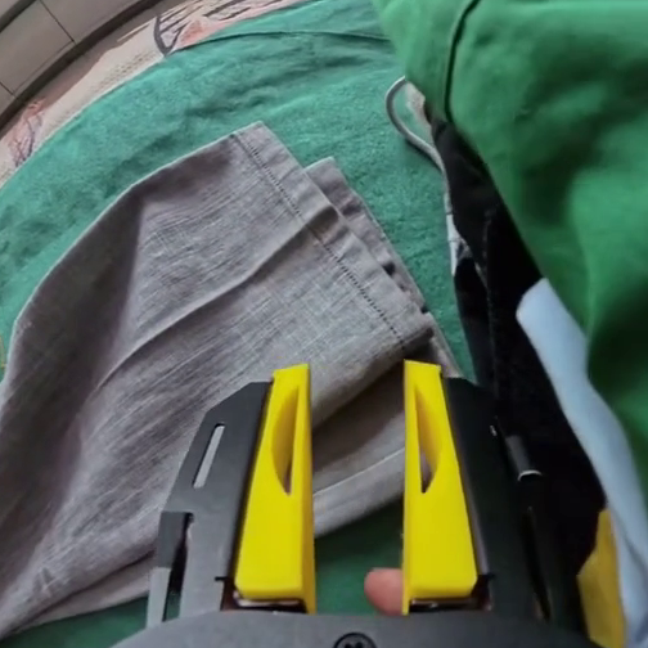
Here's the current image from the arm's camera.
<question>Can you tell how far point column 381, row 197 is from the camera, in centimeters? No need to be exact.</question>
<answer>About 34 cm.</answer>
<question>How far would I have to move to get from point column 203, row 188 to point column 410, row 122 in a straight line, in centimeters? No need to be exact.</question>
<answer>About 22 cm.</answer>
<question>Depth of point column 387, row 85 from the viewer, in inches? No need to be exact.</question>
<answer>About 15 in.</answer>
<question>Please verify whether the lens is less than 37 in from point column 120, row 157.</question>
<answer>Yes.</answer>
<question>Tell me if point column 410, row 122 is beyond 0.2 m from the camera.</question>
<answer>Yes.</answer>
